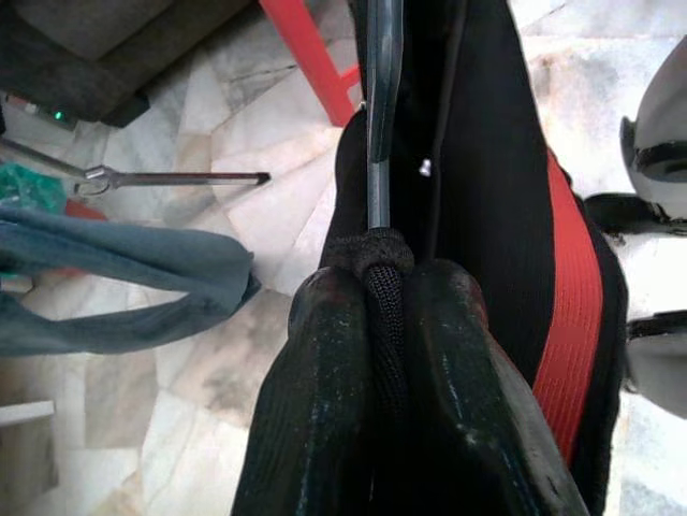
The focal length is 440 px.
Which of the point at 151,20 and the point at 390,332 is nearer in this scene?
the point at 390,332

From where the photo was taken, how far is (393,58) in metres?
0.098

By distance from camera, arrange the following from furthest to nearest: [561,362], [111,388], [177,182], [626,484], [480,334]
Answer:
[111,388] → [177,182] → [626,484] → [561,362] → [480,334]

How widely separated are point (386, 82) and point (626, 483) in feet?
2.471

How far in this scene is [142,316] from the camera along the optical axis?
0.775m

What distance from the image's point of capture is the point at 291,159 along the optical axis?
95.8 centimetres

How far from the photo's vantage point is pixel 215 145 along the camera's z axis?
1032 millimetres

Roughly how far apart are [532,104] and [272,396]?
127 mm

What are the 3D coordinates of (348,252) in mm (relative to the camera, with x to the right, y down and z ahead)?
(1, -1, 95)

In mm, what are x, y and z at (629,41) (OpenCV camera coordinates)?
(513, -389, 772)

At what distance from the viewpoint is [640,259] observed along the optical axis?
696 mm

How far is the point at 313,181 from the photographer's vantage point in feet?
3.051

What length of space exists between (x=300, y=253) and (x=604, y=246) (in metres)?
0.806

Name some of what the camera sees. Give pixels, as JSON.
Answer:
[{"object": "hanger", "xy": [383, 117]}]

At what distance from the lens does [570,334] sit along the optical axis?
10.9cm

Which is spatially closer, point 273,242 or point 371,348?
point 371,348

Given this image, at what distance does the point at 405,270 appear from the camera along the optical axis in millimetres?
88

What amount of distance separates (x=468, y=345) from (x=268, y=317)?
2.853ft
